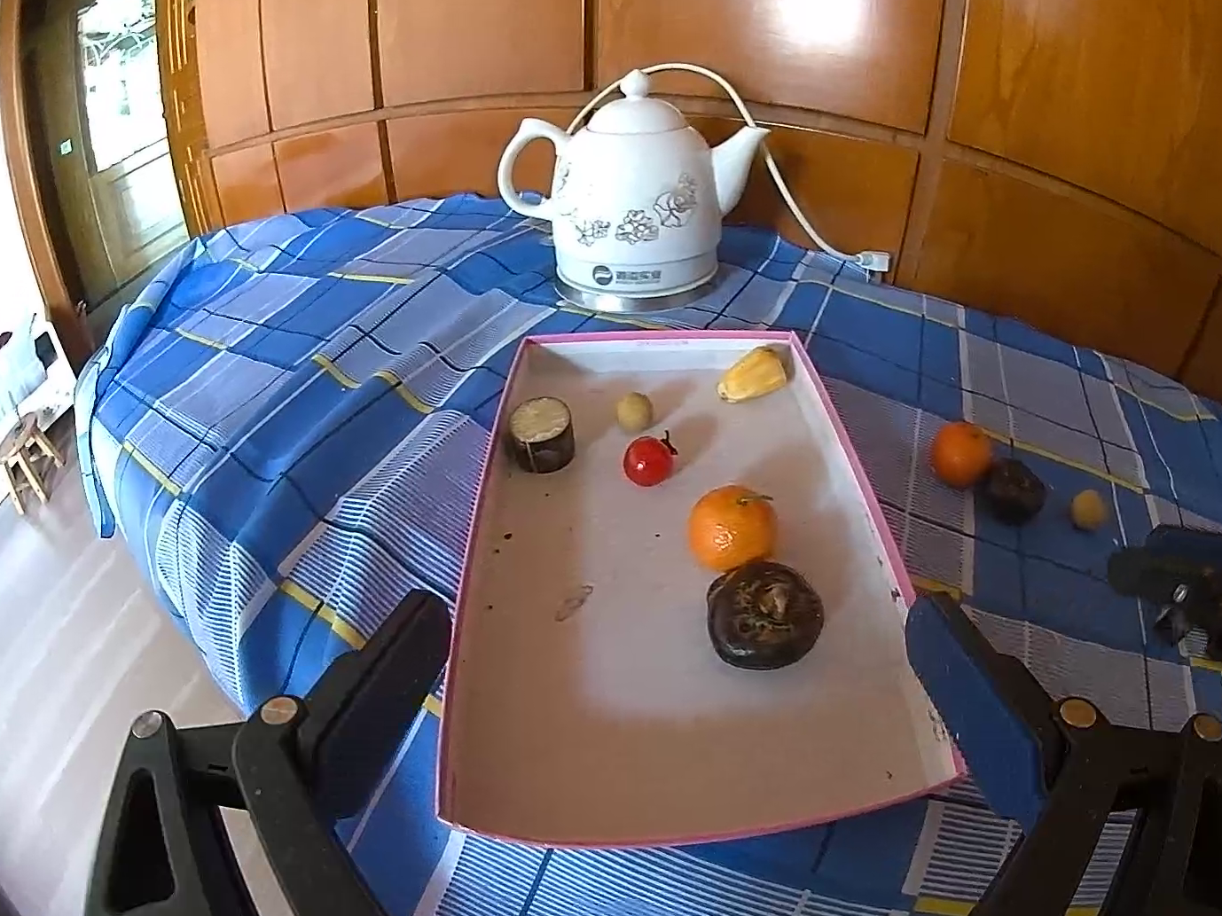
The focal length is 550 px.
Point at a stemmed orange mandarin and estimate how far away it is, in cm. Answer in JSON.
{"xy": [733, 527], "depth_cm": 23.6}
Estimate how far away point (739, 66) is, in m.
0.474
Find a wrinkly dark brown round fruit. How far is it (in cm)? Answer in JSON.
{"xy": [764, 614], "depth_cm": 20.9}
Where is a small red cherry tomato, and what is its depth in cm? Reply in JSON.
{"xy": [649, 458], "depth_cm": 28.4}
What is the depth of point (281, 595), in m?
0.224
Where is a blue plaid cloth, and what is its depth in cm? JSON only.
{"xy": [328, 365], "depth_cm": 36.6}
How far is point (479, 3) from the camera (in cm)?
50.1
